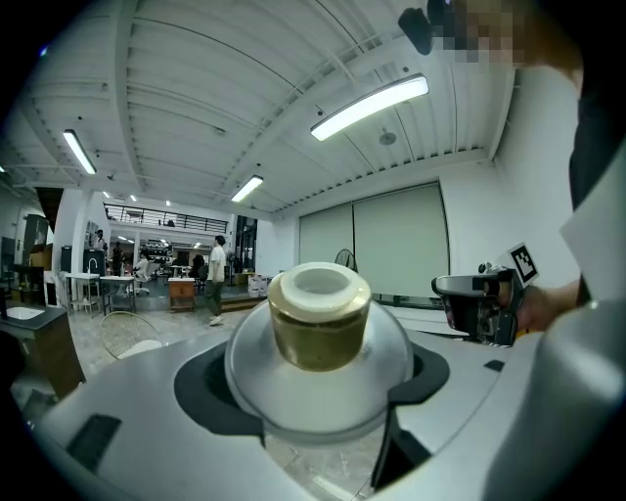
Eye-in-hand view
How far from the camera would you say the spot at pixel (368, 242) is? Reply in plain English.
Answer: It's roughly 2.97 m from the lens.
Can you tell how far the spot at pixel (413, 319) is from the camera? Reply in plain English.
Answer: Approximately 2.07 m.
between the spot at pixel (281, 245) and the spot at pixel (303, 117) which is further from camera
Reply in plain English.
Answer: the spot at pixel (281, 245)
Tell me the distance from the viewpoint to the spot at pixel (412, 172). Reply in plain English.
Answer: Maybe 2.13 m.
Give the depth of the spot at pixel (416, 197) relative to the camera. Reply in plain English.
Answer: The spot at pixel (416, 197) sits about 2.34 m away.
